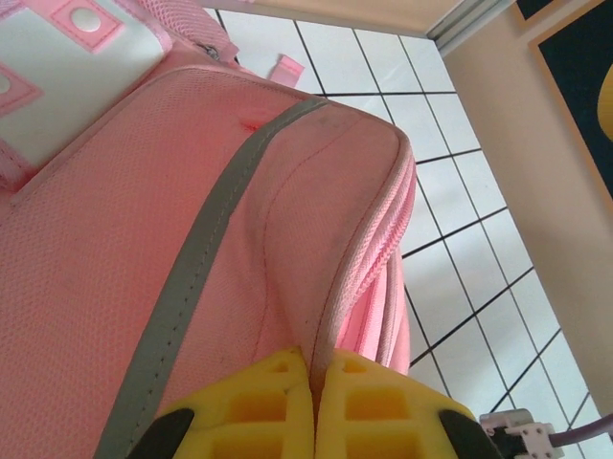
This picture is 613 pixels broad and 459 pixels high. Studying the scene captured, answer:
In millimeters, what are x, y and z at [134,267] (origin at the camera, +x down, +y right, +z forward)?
(16, -74, 165)

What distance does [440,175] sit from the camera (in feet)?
1.675

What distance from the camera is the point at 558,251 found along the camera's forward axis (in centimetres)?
60.1

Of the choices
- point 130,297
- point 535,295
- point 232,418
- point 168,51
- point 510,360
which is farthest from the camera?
point 535,295

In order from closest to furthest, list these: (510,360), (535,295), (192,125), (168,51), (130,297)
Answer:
(130,297)
(192,125)
(168,51)
(510,360)
(535,295)

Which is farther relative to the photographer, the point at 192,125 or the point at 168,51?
the point at 168,51

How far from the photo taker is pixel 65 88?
0.641 ft

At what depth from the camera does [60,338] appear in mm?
147

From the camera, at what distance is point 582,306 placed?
1.935ft

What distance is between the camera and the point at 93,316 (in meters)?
0.153

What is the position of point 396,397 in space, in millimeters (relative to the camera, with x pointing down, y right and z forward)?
(31, 17, 70)

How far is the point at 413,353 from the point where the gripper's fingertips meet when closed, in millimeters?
323

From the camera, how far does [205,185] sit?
0.190 m

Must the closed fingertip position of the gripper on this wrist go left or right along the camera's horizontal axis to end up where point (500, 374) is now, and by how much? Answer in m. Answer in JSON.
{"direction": "right", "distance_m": 0.236}

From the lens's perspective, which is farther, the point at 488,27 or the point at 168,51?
the point at 488,27

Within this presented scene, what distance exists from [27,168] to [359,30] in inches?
17.92

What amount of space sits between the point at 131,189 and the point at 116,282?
0.045 meters

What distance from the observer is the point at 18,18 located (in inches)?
7.32

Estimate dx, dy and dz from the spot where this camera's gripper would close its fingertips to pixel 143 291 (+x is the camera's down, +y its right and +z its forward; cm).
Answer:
(-0.9, -7.1, 6.8)

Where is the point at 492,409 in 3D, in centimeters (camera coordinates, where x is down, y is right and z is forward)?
(20.3, 21.4, 42.8)

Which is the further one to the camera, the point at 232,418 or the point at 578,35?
the point at 578,35

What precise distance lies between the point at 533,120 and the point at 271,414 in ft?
2.213

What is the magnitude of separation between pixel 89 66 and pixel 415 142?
397mm

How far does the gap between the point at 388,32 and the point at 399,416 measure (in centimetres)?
58.8

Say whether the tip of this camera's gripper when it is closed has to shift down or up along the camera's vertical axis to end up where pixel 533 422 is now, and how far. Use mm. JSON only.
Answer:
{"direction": "down", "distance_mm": 106}

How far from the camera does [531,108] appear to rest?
0.595 metres

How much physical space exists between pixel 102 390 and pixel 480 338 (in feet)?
1.414
